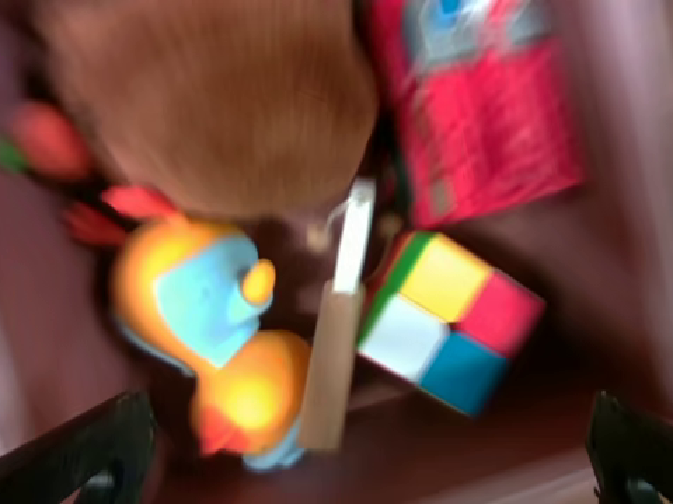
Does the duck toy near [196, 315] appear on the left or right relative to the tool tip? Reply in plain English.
The lateral correction needed for the duck toy near [196, 315] is to the left.
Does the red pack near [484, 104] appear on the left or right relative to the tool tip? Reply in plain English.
The lateral correction needed for the red pack near [484, 104] is to the right.
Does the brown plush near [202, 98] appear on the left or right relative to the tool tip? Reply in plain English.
The lateral correction needed for the brown plush near [202, 98] is to the left.
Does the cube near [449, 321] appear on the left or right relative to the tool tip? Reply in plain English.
The lateral correction needed for the cube near [449, 321] is to the right.
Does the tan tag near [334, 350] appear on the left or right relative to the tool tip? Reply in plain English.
The lateral correction needed for the tan tag near [334, 350] is to the left.
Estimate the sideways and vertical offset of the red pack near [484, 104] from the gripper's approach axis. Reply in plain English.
To line the gripper up with the red pack near [484, 104] in its own frame, it should move 3.5 centimetres right and 5.2 centimetres up.
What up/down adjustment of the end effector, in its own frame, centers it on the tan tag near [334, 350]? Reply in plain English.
The up/down offset of the tan tag near [334, 350] from the tool axis, in the gripper's frame, is 2.8 centimetres down.
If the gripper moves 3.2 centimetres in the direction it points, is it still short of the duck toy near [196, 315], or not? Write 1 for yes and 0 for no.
1
